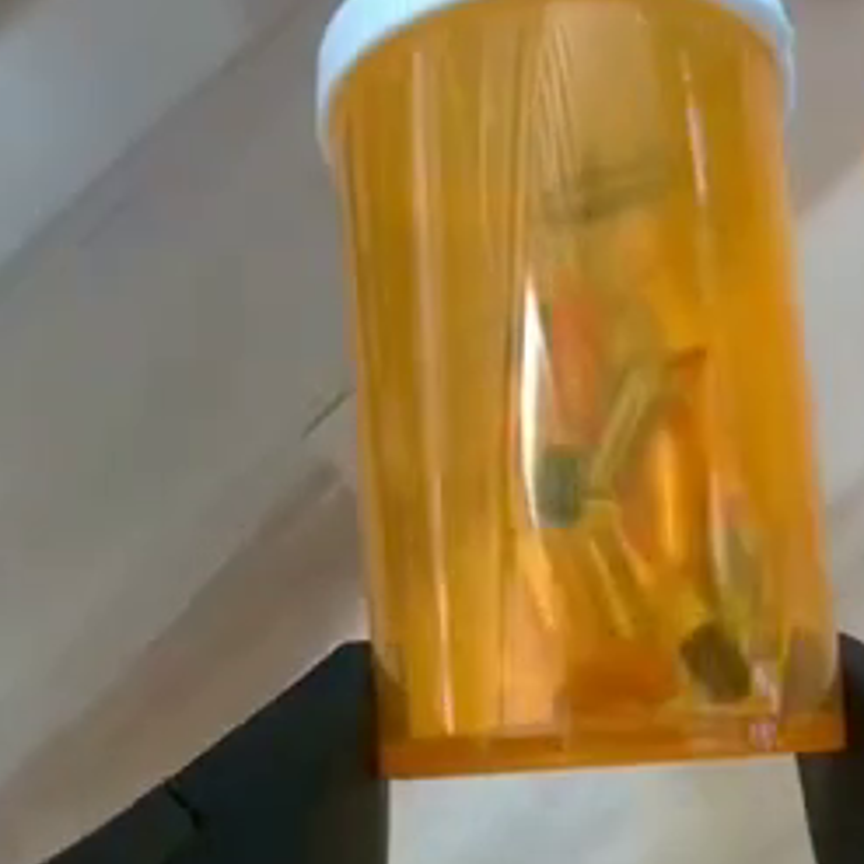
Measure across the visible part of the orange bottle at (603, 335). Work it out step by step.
Actual size ≈ 3.8 cm
Endpoints: (358, 354), (794, 321)
Size in pixels = √((794 - 358)² + (354 - 321)²) = 437 px
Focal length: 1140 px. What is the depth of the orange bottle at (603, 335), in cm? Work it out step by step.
Depth = focal length × actual size / size in pixels = 1140 × 3.8 / 437 = 9.9 cm
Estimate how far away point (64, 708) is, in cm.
21.8
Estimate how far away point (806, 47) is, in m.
0.225
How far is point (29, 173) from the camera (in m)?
0.271
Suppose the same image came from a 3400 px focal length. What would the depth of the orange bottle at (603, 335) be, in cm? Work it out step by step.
Depth = focal length × actual size / size in pixels = 3400 × 3.8 / 437 = 29.6 cm
